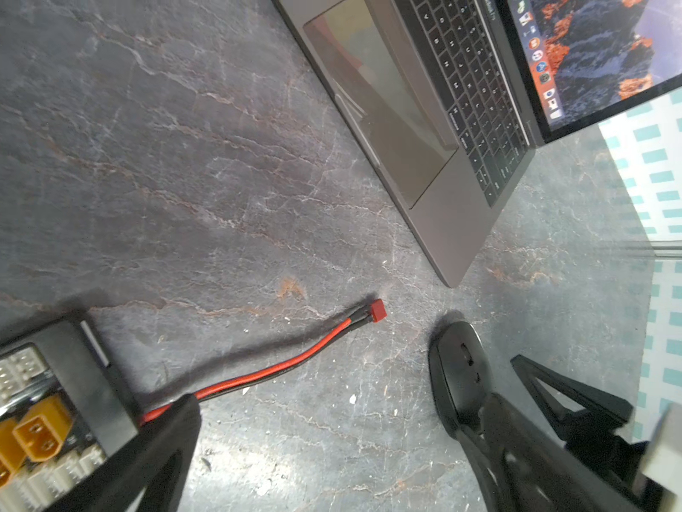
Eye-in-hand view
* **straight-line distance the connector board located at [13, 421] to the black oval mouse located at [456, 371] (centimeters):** 26.1
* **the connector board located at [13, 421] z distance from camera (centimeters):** 10.4
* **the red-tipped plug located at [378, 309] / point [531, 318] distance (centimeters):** 24.7
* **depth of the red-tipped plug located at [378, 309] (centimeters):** 20.8
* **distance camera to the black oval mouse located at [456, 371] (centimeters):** 24.5
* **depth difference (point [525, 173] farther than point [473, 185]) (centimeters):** 6.7
